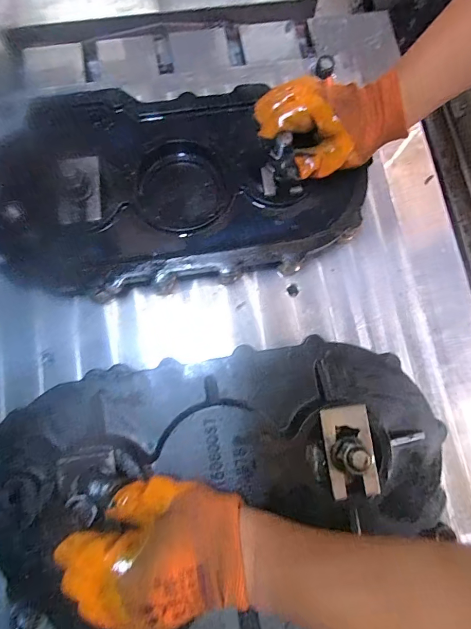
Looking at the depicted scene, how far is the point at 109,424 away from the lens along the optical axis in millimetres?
341

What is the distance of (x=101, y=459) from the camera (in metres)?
0.311

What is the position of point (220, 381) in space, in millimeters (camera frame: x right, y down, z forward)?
(-14, 63, 360)

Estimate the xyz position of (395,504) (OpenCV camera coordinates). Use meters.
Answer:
(0.141, 0.167, 0.336)

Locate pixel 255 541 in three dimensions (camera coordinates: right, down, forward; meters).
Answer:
(0.013, 0.147, 0.248)

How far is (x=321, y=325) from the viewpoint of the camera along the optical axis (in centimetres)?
42.1

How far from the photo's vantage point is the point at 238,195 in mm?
409

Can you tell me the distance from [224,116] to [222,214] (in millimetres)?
117

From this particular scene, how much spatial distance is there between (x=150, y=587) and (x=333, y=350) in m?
0.239

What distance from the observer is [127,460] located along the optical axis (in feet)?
1.033

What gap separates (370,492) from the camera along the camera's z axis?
31.2cm

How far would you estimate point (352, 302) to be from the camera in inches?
17.00

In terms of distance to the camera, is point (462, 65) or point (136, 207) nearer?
point (462, 65)

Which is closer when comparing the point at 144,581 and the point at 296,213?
the point at 144,581

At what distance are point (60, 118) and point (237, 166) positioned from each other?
0.200 m

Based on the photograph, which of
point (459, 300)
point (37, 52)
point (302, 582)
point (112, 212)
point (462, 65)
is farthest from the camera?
point (37, 52)

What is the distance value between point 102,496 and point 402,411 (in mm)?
270

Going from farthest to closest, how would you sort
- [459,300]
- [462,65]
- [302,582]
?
[459,300]
[462,65]
[302,582]

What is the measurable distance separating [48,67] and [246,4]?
0.369 m

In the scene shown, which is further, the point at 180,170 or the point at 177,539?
the point at 180,170

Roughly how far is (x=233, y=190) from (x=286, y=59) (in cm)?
22.9

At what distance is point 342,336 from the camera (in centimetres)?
41.9

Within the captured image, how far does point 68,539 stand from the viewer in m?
0.248
